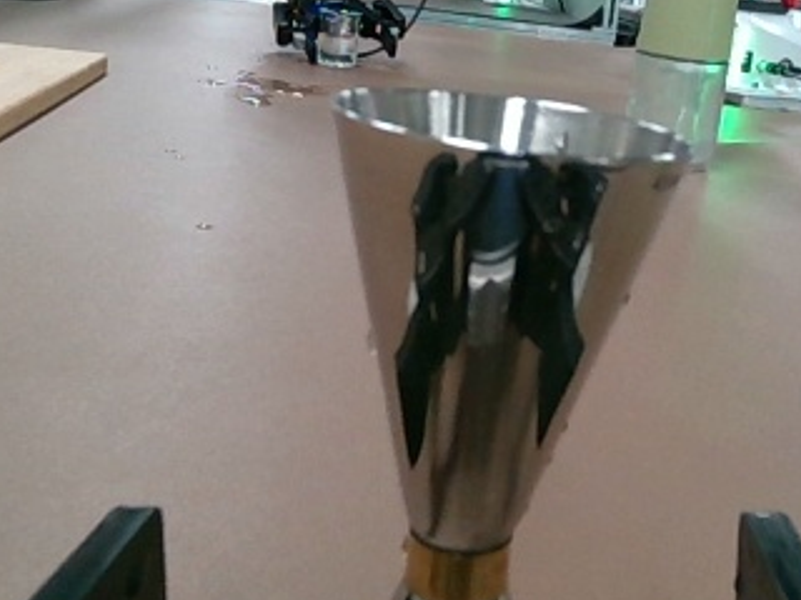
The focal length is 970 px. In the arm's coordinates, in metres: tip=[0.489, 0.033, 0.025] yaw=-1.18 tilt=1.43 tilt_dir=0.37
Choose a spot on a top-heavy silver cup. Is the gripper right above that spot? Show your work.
Top-heavy silver cup: pixel (496, 378)
Going straight down, the gripper lands at: (455, 529)
Offset right in the picture ~ 0.003 m
Offset up in the picture ~ -0.033 m, after correcting for the viewing angle (in raw pixels, the point is above the landing spot)
Picture right, in the arm's axes = (cos(yaw), sin(yaw)) = (cos(-1.18), sin(-1.18)) = (0.381, -0.925)
Picture up, in the arm's axes = (-sin(yaw), cos(yaw)) = (0.925, 0.381)
Move = offset right * picture right + offset up * picture up = 0.003 * (0.381, -0.925) + (-0.033) * (0.925, 0.381) = (-0.029, -0.015) m
New position = tip + move = (0.489, 0.033) + (-0.029, -0.015) = (0.460, 0.018) m
Distance to move = sqrt((-0.029)**2 + (-0.015)**2) = 0.033 m
Lined up (within 0.02 m)? 0.033 >= 0.02, so no
